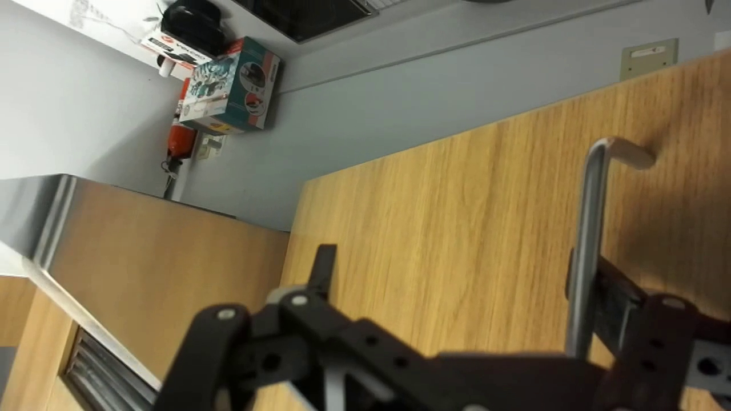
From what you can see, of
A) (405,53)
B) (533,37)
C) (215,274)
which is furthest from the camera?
(405,53)

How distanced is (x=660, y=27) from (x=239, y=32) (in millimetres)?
1043

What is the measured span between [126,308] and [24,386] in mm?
1082

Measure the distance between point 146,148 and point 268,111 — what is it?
1.910 ft

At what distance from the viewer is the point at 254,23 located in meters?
1.165

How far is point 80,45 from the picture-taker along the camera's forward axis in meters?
1.454

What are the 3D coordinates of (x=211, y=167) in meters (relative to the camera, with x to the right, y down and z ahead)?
(-0.570, -0.142, 1.531)

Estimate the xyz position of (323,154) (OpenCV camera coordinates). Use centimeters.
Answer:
(-11.8, -14.0, 113.0)

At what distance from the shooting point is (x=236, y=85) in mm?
1221

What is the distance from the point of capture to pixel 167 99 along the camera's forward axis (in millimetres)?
1641

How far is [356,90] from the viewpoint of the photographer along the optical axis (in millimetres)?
1101

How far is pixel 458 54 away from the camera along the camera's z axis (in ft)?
2.959

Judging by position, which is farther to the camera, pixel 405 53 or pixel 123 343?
pixel 405 53

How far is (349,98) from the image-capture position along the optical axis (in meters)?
1.111

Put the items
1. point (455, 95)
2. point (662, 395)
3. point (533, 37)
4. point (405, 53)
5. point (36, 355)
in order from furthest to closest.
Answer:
1. point (36, 355)
2. point (405, 53)
3. point (455, 95)
4. point (533, 37)
5. point (662, 395)

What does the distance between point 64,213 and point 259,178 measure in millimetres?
957

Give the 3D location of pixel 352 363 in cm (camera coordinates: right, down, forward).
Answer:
(-0.3, 3.3, 8.7)

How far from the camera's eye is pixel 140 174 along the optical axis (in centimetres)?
160.0

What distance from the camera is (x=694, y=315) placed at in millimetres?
109

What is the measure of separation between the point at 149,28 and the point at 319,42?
547mm

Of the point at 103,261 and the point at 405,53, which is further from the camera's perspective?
the point at 405,53

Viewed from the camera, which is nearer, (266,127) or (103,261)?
(103,261)

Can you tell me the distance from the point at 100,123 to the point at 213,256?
1363 mm
